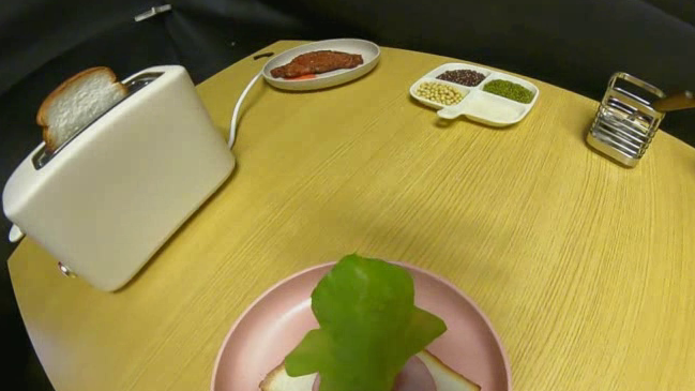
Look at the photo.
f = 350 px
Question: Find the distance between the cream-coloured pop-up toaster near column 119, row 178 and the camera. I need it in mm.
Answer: Roughly 269 mm

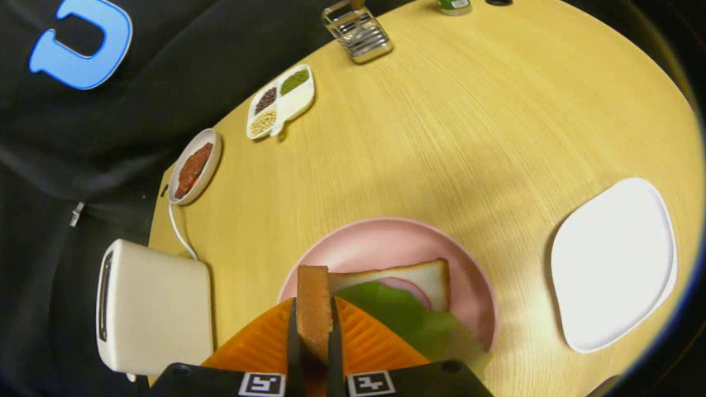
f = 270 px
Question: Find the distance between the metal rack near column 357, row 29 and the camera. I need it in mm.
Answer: Roughly 339 mm

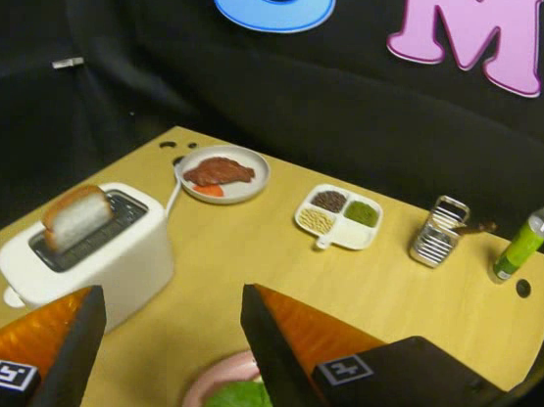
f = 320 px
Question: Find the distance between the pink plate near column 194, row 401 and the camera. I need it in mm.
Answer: Roughly 301 mm

